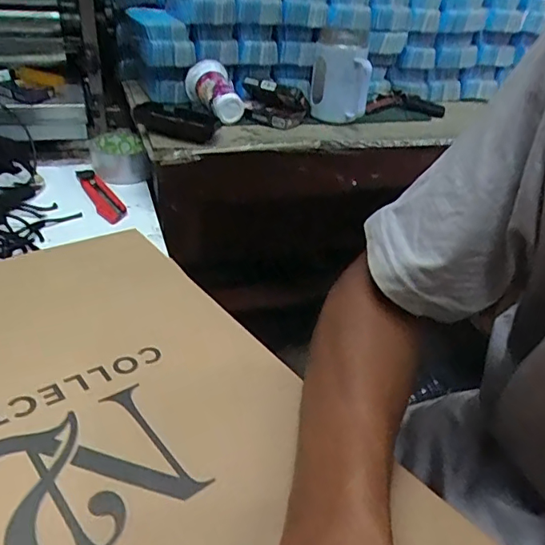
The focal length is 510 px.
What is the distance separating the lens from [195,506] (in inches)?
12.13

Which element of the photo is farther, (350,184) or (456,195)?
(350,184)

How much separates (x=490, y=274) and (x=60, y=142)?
698mm

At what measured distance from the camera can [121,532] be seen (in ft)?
0.943

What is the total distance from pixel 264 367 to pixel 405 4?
0.736 m

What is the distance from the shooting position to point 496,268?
0.327 metres

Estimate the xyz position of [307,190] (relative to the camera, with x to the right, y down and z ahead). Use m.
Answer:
(0.050, -0.118, 0.733)

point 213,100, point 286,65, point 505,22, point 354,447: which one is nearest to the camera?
point 354,447

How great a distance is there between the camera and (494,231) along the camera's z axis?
1.026ft

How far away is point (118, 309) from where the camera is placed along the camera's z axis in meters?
0.481

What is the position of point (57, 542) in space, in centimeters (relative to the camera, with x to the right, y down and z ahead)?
(-11.7, 14.7, 27.5)

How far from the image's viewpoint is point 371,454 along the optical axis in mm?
270

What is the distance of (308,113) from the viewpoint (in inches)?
31.28

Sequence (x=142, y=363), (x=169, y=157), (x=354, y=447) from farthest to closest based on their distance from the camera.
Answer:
(x=169, y=157) > (x=142, y=363) > (x=354, y=447)

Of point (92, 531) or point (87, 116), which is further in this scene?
point (87, 116)

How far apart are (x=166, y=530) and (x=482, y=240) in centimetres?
25.5

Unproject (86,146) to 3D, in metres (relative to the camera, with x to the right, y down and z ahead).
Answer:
(-0.301, -0.204, 0.825)

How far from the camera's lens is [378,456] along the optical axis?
27.0 cm

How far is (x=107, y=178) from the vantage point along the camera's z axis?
0.752 m

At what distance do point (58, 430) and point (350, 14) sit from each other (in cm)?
75.8

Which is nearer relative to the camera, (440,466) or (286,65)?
(440,466)

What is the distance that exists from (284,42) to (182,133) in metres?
0.270

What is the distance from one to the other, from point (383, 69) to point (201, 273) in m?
0.500
